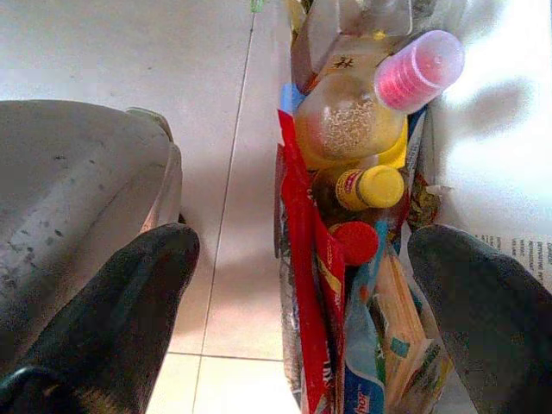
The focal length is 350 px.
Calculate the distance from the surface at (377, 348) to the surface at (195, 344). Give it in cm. distance from the surface at (377, 348) to the surface at (195, 344) is roughly 38.9 cm
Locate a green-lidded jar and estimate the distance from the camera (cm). This photo doesn't show any green-lidded jar.
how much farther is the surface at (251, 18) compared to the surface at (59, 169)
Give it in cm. Relative to the camera, the surface at (251, 18) is deeper than the surface at (59, 169) by 44.0 cm.
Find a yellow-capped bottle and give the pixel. (368, 188)
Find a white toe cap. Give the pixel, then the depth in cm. I don't see any white toe cap in this image.
